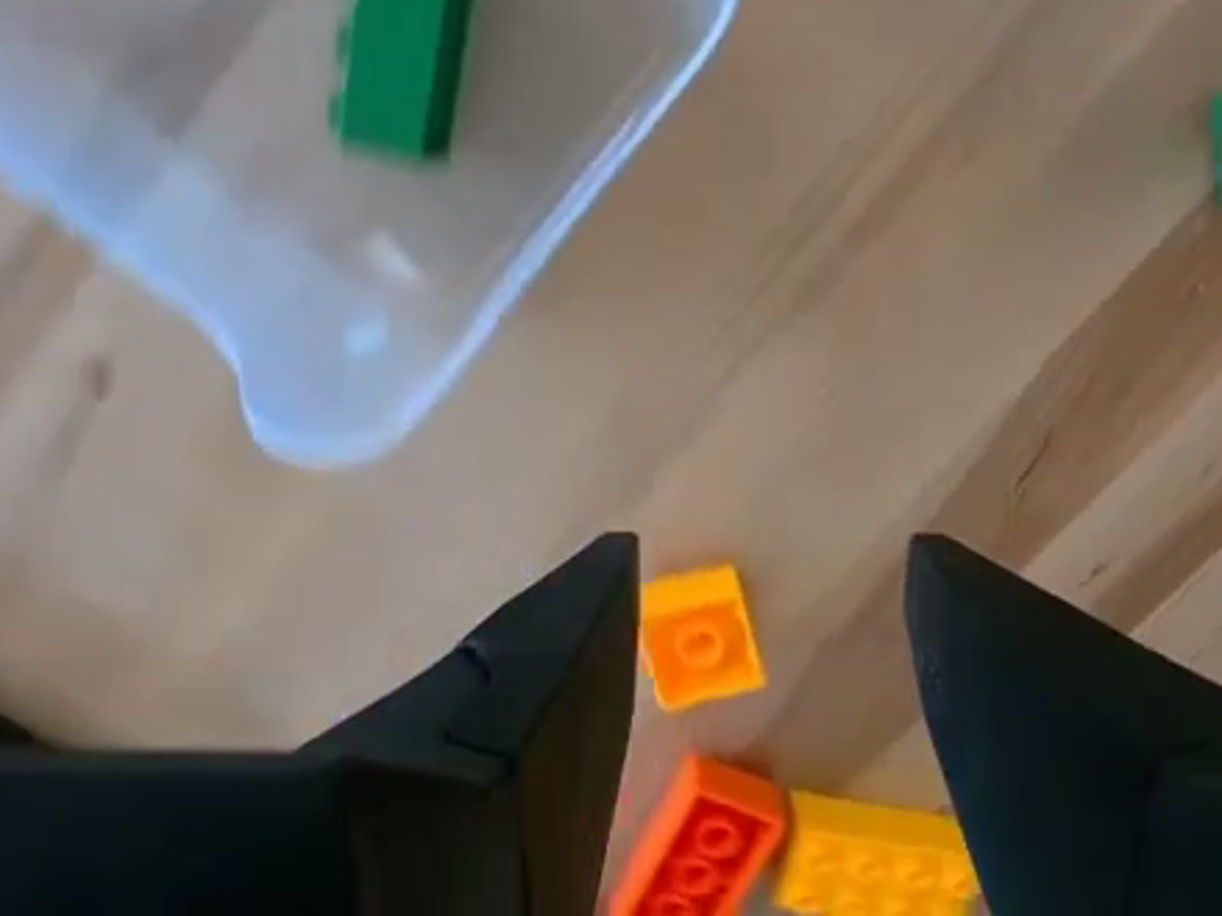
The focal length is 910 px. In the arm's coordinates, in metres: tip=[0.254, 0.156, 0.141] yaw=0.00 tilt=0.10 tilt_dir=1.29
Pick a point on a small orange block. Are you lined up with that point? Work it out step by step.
Small orange block: pixel (700, 630)
Going straight down, the gripper lands at: (726, 356)
Offset right in the picture: about -0.009 m
Offset up in the picture: about -0.079 m
Picture right, in the arm's axes = (cos(yaw), sin(yaw)) = (cos(0.00), sin(0.00)) = (1.000, 0.000)
Picture up, in the arm's axes = (-sin(yaw), cos(yaw)) = (0.000, 1.000)
Move = offset right * picture right + offset up * picture up = -0.009 * (1.000, 0.000) + (-0.079) * (0.000, 1.000) = (-0.009, -0.079) m
Target = tip + move = (0.254, 0.156) + (-0.009, -0.079) = (0.245, 0.077) m
Length of the move = sqrt((-0.009)^2 + (-0.079)^2) = 0.080 m
Lined up (within 0.02 m)? 0.080 >= 0.02, so no
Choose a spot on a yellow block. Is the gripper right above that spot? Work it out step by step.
Yellow block: pixel (881, 858)
Going straight down, the gripper lands at: (726, 356)
Offset right in the picture: about 0.049 m
Offset up in the picture: about -0.163 m
Picture right, in the arm's axes = (cos(yaw), sin(yaw)) = (cos(0.00), sin(0.00)) = (1.000, 0.000)
Picture up, in the arm's axes = (-sin(yaw), cos(yaw)) = (0.000, 1.000)
Move = offset right * picture right + offset up * picture up = 0.049 * (1.000, 0.000) + (-0.163) * (0.000, 1.000) = (0.049, -0.163) m
Target = tip + move = (0.254, 0.156) + (0.049, -0.163) = (0.303, -0.007) m
Length of the move = sqrt(0.049^2 + (-0.163)^2) = 0.170 m
Lined up (within 0.02 m)? 0.170 >= 0.02, so no
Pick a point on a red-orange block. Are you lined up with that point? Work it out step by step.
Red-orange block: pixel (705, 847)
Going straight down, the gripper lands at: (726, 356)
Offset right in the picture: about -0.007 m
Offset up in the picture: about -0.153 m
Picture right, in the arm's axes = (cos(yaw), sin(yaw)) = (cos(0.00), sin(0.00)) = (1.000, 0.000)
Picture up, in the arm's axes = (-sin(yaw), cos(yaw)) = (0.000, 1.000)
Move = offset right * picture right + offset up * picture up = -0.007 * (1.000, 0.000) + (-0.153) * (0.000, 1.000) = (-0.007, -0.153) m
Target = tip + move = (0.254, 0.156) + (-0.007, -0.153) = (0.247, 0.003) m
Length of the move = sqrt((-0.007)^2 + (-0.153)^2) = 0.153 m
Lined up (within 0.02 m)? 0.153 >= 0.02, so no
